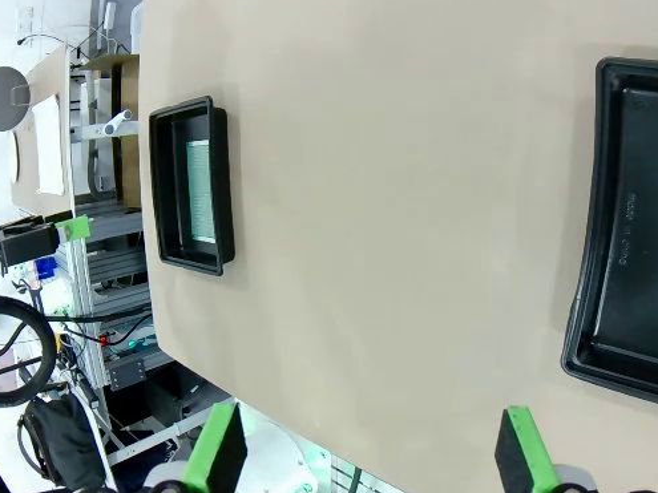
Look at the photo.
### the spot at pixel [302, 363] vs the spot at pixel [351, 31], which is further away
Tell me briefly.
The more distant is the spot at pixel [302, 363].

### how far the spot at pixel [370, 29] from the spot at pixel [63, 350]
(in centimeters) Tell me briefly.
They're about 169 centimetres apart.

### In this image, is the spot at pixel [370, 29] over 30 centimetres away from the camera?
yep

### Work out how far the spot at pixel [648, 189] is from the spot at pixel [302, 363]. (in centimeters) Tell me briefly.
That's roughly 36 centimetres.

